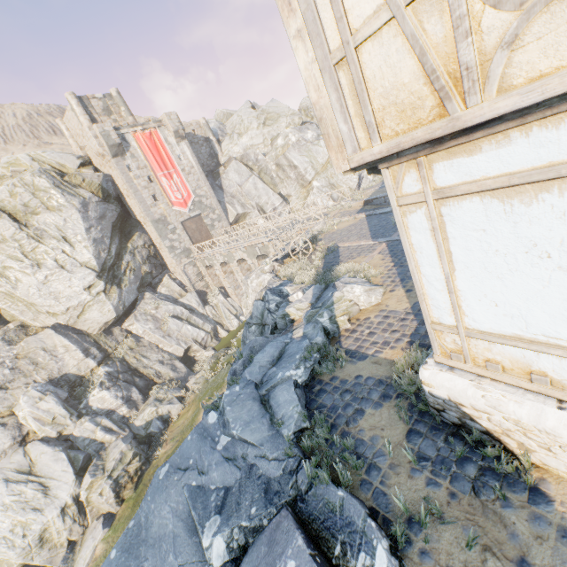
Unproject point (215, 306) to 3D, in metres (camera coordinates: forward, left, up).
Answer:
(31.83, 7.61, -2.64)

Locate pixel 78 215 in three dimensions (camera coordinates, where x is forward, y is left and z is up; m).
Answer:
(24.70, 17.87, 5.91)

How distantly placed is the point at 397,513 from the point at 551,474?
6.08 feet

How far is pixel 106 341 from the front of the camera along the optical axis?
25.2 metres

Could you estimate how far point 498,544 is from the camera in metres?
3.02

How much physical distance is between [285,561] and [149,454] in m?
20.4

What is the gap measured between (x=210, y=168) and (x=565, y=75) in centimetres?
4094

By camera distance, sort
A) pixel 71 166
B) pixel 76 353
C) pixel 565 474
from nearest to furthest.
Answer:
pixel 565 474, pixel 76 353, pixel 71 166

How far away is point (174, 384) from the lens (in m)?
23.8

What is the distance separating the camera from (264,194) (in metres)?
38.4

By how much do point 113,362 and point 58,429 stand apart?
5793 millimetres

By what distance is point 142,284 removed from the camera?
96.1 ft

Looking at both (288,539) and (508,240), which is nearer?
(508,240)

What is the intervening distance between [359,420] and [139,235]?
100 feet

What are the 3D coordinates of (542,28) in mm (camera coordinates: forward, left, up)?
(1731, -1583, 1556)

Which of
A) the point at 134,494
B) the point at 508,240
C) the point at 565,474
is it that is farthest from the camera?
the point at 134,494

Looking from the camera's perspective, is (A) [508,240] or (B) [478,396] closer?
(A) [508,240]

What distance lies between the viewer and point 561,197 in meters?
2.22

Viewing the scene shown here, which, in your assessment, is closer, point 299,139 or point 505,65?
point 505,65

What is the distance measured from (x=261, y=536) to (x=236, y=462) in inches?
63.0

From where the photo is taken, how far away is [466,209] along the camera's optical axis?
2795 millimetres

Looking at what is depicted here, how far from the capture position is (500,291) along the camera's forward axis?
9.72 ft

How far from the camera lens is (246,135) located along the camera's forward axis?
128 feet
